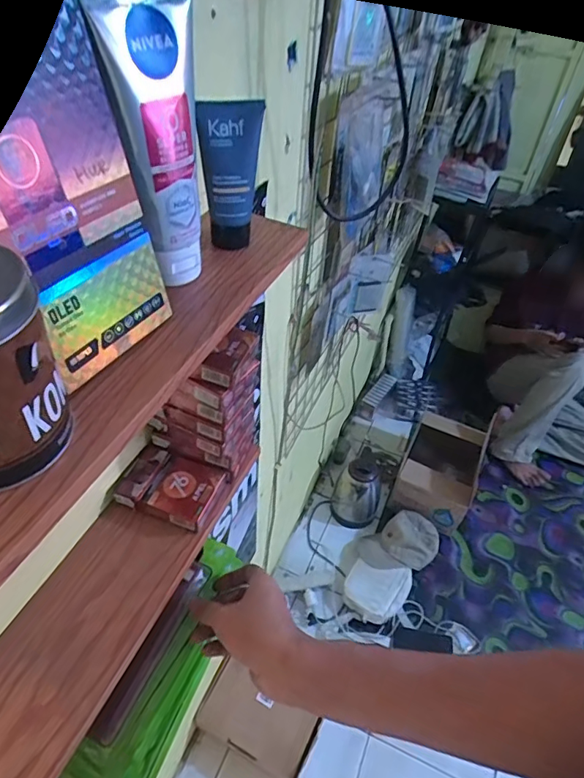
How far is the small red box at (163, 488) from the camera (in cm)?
48.5
